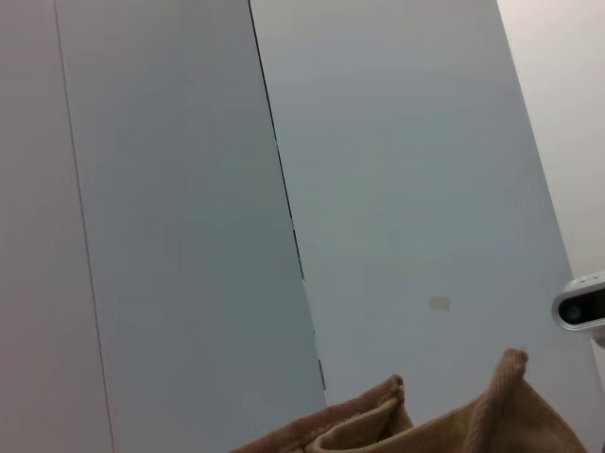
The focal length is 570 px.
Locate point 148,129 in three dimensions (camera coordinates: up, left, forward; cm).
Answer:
(11.4, 16.8, 66.1)

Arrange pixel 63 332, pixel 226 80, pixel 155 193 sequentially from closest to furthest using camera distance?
pixel 63 332 → pixel 155 193 → pixel 226 80

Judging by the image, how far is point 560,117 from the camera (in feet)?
3.05

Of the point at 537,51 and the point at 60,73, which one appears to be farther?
the point at 537,51

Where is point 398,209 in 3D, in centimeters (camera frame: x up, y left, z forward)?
(3.1, -16.3, 91.7)

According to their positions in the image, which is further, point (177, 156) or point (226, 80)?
point (226, 80)

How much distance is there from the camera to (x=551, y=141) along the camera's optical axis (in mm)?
937

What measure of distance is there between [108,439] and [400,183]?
582 mm

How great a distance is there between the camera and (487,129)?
3.053 ft

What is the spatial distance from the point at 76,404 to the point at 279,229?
420 mm

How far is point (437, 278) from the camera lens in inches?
35.82

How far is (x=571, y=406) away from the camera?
89.6 cm

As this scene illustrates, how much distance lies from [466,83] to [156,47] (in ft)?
1.64

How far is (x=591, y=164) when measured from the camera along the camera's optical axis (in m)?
0.90

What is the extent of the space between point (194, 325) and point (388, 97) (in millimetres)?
499

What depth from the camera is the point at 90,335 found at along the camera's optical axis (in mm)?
530

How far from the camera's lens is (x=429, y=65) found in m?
0.94

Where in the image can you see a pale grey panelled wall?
(406, 189)
